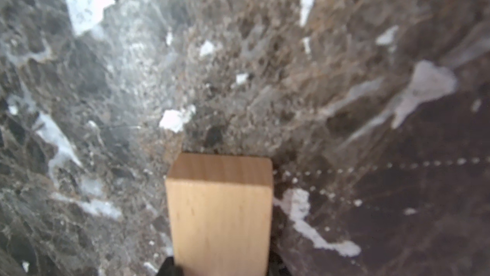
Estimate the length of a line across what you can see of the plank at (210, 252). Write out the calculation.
Real size ~ 2.9 cm
Endpoints: (174, 252), (268, 252)
Size in the image = 268 - 174 = 94 px
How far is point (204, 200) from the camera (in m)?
0.073
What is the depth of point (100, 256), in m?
0.111
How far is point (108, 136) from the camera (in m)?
0.086
